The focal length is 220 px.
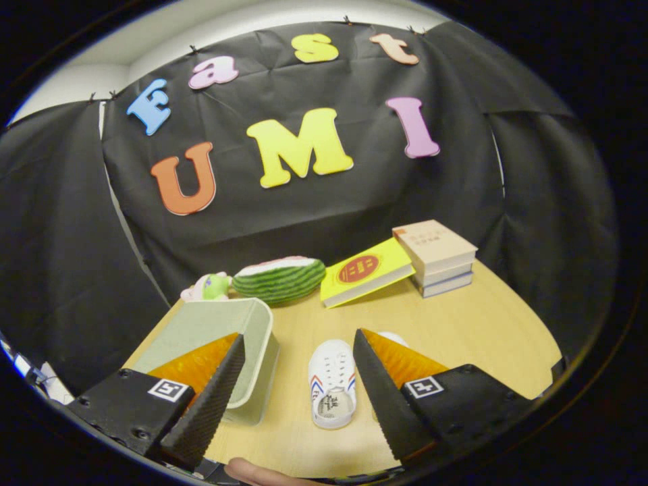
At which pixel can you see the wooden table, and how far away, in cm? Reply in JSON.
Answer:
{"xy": [466, 324], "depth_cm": 39.9}

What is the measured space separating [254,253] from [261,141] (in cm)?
52.7

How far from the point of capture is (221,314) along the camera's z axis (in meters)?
0.405

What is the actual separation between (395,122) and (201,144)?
80.2 centimetres

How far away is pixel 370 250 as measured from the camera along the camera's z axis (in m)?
0.707

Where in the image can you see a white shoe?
(331, 381)

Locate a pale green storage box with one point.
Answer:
[258,337]

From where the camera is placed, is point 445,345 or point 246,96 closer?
point 445,345

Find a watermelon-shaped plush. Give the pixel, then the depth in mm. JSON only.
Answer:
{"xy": [279, 278], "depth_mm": 598}

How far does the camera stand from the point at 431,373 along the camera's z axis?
0.082 meters

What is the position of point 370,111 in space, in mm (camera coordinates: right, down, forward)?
(207, -604, 708)

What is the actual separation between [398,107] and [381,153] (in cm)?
27.3

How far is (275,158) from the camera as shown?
758mm

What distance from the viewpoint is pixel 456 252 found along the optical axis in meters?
0.504

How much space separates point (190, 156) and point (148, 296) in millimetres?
808

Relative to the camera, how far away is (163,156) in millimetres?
699

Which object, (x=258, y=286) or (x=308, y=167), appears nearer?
(x=258, y=286)

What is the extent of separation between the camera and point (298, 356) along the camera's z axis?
1.421ft

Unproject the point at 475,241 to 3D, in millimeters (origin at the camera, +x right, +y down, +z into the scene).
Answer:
(790, -9, 918)

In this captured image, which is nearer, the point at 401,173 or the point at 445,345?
the point at 445,345

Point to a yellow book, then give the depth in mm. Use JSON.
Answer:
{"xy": [366, 271], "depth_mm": 610}

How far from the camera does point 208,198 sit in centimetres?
78.8
